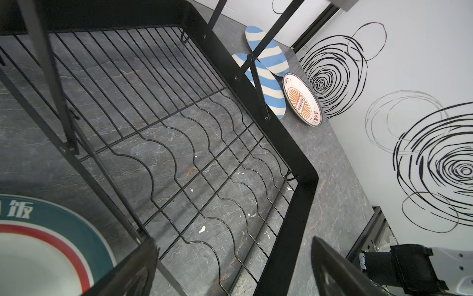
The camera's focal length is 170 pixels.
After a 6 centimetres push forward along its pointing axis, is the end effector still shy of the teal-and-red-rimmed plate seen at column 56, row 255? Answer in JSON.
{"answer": false}
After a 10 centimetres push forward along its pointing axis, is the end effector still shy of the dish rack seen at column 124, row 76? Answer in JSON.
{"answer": true}
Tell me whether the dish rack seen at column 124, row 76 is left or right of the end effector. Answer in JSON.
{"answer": "left"}
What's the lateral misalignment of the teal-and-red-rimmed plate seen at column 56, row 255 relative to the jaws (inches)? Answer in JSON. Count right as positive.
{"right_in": -6.3}
